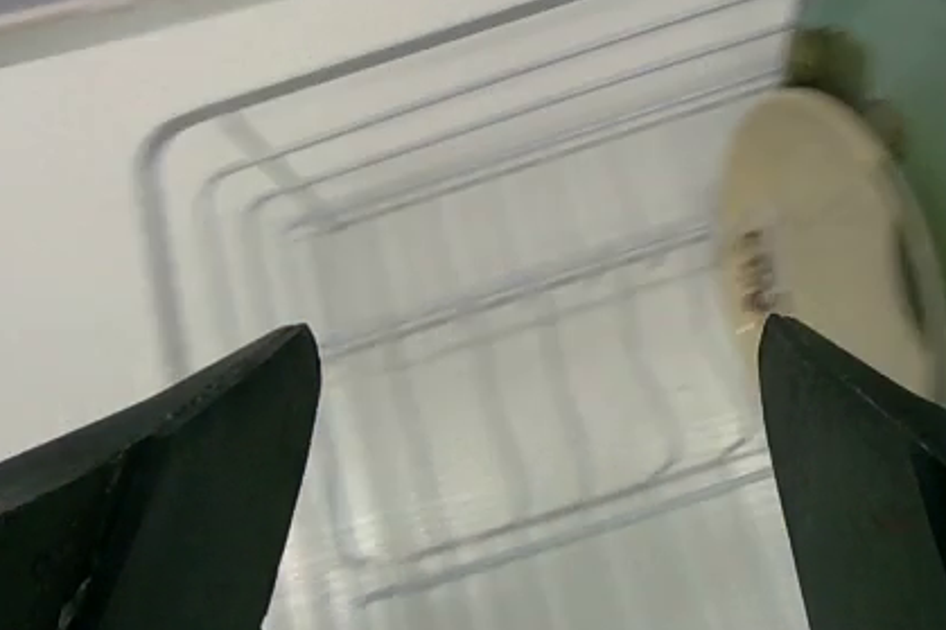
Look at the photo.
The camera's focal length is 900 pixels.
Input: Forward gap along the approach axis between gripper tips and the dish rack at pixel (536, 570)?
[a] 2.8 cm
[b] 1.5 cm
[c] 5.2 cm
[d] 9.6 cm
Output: [c] 5.2 cm
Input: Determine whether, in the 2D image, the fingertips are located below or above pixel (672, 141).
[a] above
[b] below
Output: [b] below
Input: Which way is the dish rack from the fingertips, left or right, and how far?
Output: 0.9 cm to the left
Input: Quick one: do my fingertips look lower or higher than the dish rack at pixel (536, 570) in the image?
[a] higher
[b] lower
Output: [a] higher
